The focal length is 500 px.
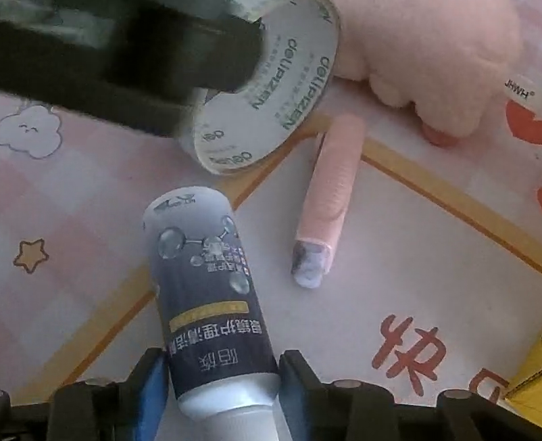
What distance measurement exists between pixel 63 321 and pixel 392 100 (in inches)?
6.98

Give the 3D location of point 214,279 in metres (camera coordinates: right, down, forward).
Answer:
(-0.016, 0.016, 0.138)

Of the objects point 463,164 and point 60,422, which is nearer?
point 60,422

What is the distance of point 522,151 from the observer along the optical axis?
0.23 metres

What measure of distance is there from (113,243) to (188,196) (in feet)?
0.20

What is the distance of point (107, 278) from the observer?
0.19 m

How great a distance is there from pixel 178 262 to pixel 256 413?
0.05 metres

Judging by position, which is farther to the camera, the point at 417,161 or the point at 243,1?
the point at 417,161

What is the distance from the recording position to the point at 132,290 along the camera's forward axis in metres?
0.19

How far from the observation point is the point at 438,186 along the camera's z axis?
0.22 metres

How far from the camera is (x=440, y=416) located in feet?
0.27

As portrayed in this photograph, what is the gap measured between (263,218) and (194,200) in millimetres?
57

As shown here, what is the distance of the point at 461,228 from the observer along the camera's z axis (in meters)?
0.21

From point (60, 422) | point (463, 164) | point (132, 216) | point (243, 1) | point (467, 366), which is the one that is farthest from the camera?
point (463, 164)

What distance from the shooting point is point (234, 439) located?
0.385 ft

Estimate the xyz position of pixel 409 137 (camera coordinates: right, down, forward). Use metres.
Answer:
(0.067, -0.040, 0.233)

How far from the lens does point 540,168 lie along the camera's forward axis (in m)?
0.23
